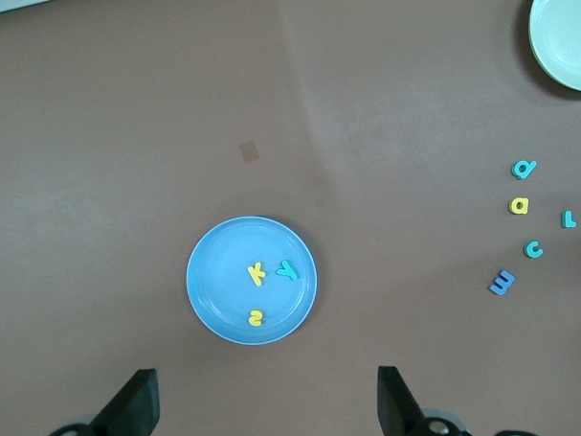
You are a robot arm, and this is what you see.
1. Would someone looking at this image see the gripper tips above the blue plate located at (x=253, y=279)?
no
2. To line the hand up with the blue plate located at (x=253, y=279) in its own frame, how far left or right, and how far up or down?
left: 2.1 in, then down: 1.7 in
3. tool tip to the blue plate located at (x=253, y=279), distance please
~16.4 in
